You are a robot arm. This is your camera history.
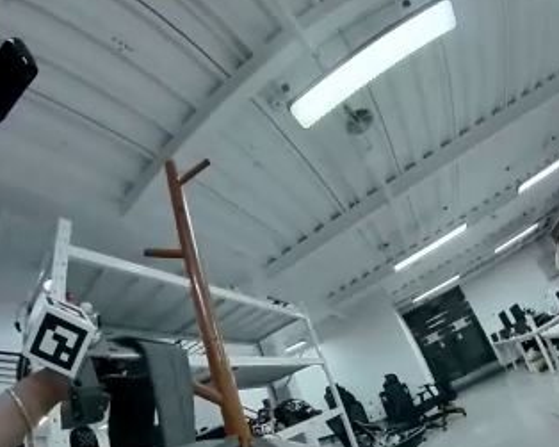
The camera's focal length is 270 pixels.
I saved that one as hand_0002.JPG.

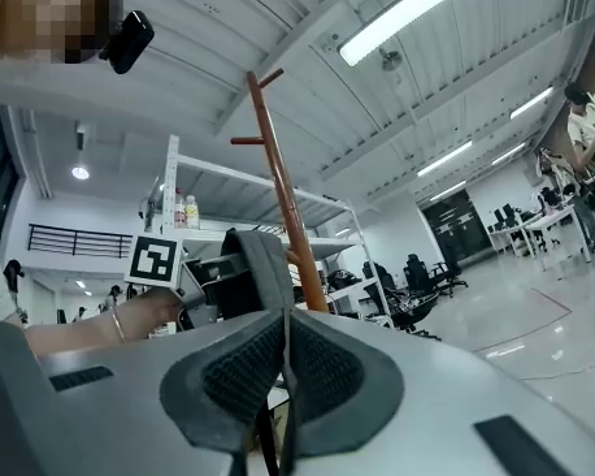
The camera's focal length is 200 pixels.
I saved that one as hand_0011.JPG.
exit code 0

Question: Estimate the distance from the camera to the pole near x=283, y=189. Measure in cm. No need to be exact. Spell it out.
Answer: Thirty-six centimetres

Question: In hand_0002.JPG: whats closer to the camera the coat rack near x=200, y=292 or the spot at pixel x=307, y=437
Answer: The coat rack near x=200, y=292

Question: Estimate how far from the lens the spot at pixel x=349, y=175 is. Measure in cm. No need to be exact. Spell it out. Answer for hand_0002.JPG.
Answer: Two hundred seventy-one centimetres

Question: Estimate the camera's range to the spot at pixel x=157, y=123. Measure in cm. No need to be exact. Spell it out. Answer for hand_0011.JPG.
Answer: One hundred forty-six centimetres

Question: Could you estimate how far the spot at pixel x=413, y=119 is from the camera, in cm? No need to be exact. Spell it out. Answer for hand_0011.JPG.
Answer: Two hundred eight centimetres

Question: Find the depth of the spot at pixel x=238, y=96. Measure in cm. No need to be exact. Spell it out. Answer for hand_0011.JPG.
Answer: One hundred forty-seven centimetres

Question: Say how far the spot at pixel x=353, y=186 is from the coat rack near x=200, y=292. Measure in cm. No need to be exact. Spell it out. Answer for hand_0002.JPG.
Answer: Two hundred sixty-seven centimetres

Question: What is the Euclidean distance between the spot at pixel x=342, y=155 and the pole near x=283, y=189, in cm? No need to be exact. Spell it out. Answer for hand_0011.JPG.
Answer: Two hundred ninety-three centimetres

